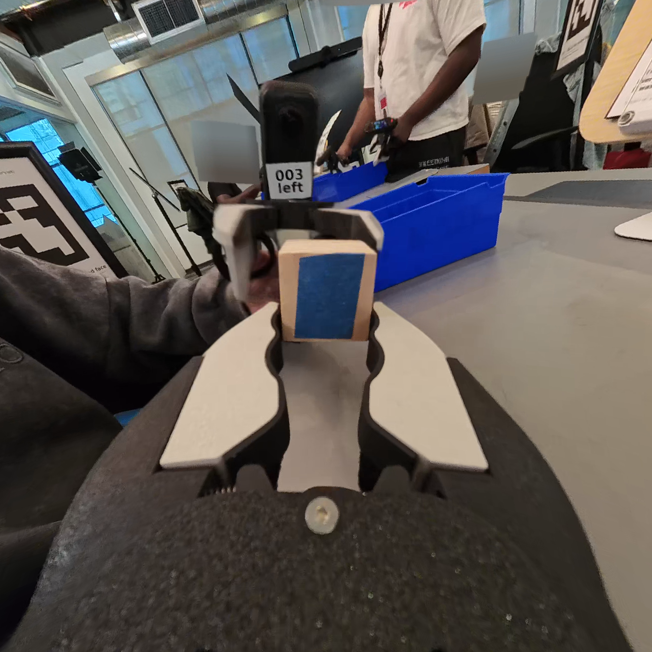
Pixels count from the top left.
Depth-wise, which is further back, pixel [342, 234] or the cube at [326, 291]?
Answer:
Pixel [342, 234].
Between the cube at [326, 291] and the grey counter at [529, 300], what's the distance?
Answer:
0.292 meters.
Guess how far the grey counter at [529, 300] is from the lens.
Answer:
0.301 meters.
So how far away from us is the blue bin at [441, 225] in this picture?
Answer:
0.391 meters.
From where this photo was taken, how far away is pixel [180, 301]?
Answer:
0.355 meters.
Find which of pixel [105, 217] and pixel [379, 212] lies farther from the camera.
Answer:
Pixel [105, 217].
